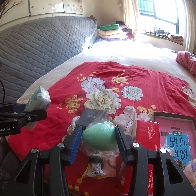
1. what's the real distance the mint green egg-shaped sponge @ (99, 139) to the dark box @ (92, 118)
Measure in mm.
approx. 154 mm
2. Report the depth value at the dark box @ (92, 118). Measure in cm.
approx. 25.9 cm
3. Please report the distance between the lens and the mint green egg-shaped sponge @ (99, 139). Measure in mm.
approx. 106 mm
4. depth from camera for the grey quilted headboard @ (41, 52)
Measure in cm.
approx. 61.3 cm
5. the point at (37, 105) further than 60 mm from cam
yep
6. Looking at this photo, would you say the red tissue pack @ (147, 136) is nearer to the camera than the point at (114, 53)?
yep
